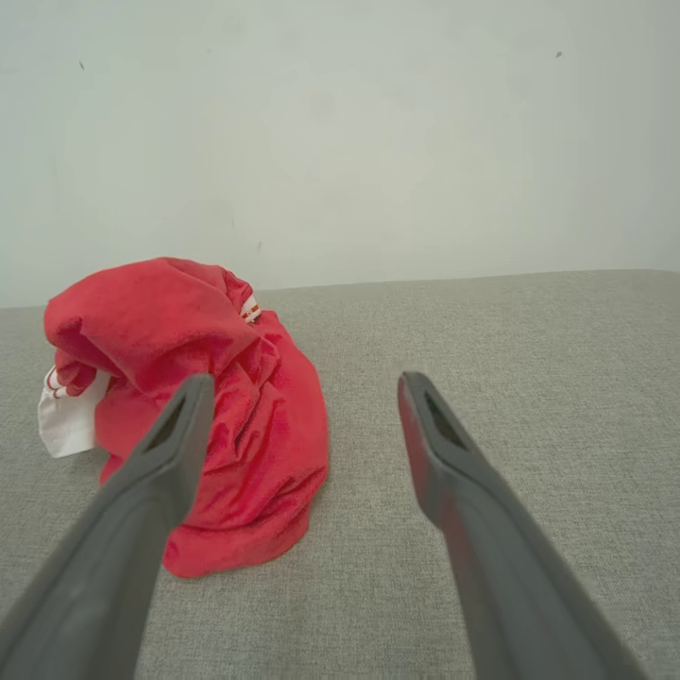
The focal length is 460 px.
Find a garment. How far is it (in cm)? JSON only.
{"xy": [159, 322], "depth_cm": 20.0}
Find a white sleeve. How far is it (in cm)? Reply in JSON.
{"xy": [62, 412], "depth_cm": 24.2}
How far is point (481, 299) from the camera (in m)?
0.422
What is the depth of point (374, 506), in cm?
23.6
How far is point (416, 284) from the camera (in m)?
0.474
